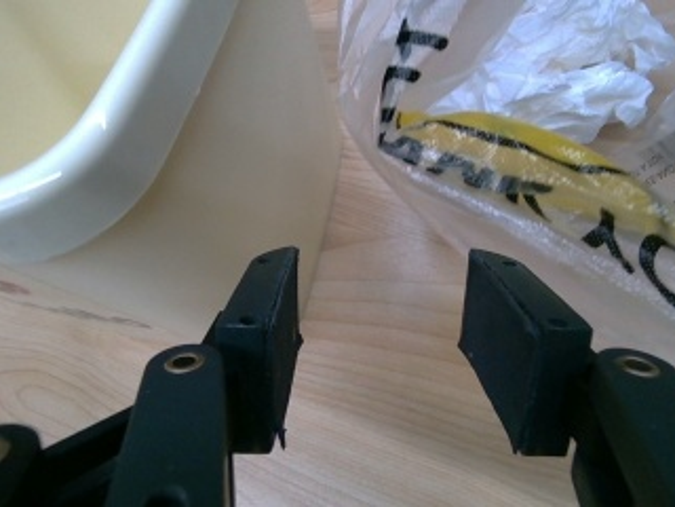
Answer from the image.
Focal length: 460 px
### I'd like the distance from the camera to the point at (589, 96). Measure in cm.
roughly 18.1 centimeters

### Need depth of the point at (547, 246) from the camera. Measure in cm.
roughly 9.7 centimeters

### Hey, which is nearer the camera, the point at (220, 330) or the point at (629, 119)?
the point at (220, 330)

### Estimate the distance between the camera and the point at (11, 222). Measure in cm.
roughly 8.5 centimeters

